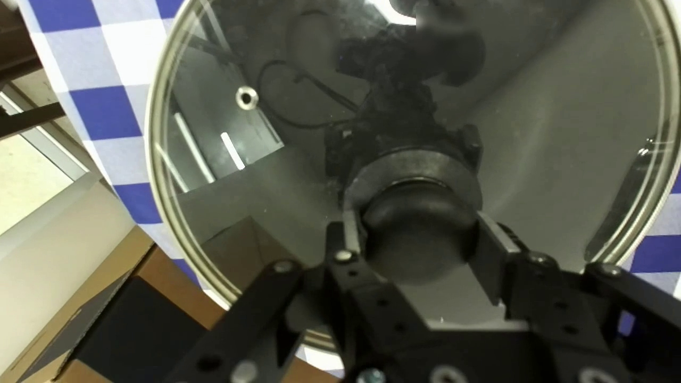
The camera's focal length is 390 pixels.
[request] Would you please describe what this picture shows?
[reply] A black robotic gripper is holding the dark knob of a round, reflective glass lid above a patterned cloth, with a cardboard box nearby.
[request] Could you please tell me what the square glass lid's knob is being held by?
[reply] The glass lid is round, not square, and its knob is held by a black gripper.
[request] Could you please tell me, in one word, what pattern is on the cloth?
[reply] Checkered
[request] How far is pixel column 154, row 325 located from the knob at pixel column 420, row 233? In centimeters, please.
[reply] around 55.5 centimetres
